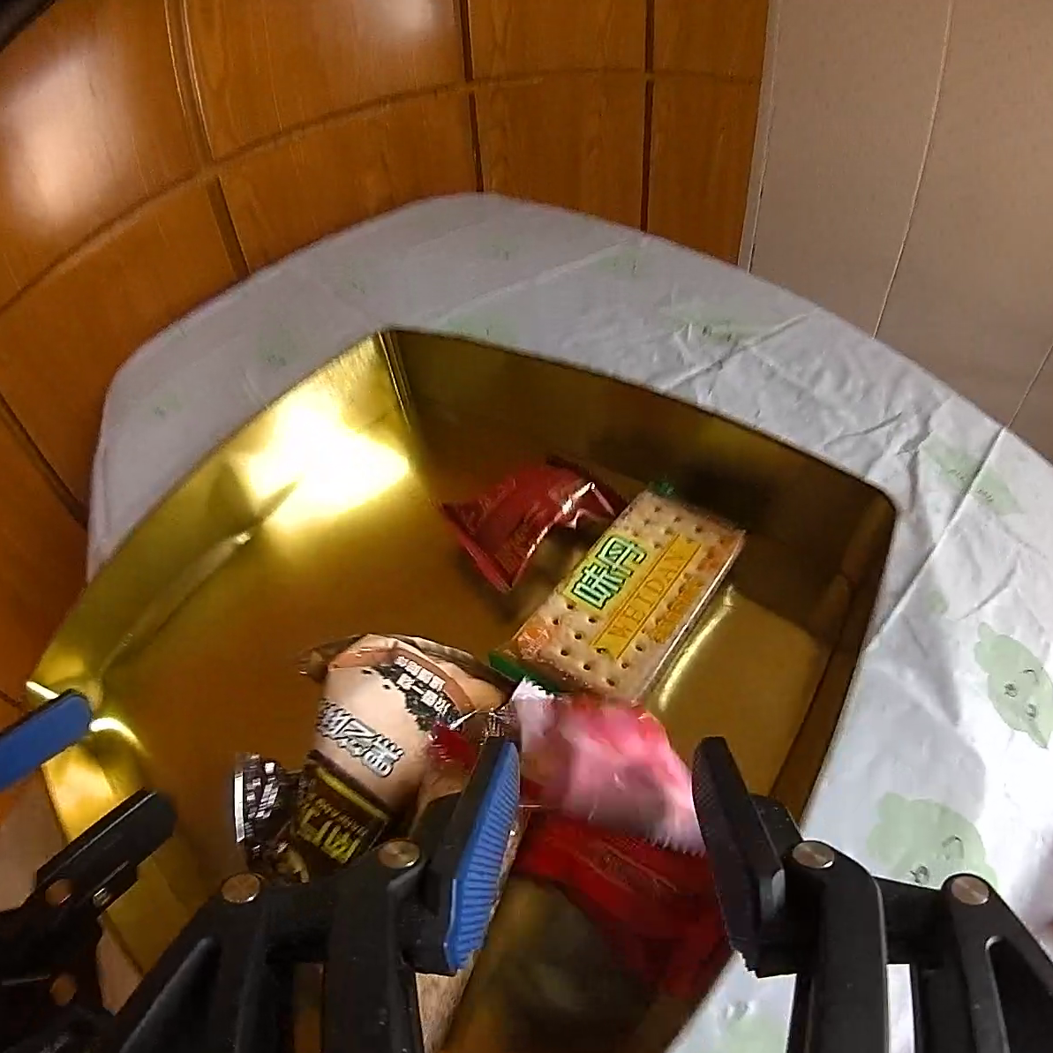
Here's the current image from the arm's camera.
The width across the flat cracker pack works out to 0.05 m.
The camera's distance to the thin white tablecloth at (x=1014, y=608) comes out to 0.21 m.
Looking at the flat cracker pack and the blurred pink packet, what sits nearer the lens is the blurred pink packet.
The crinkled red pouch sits 0.20 m from the camera.
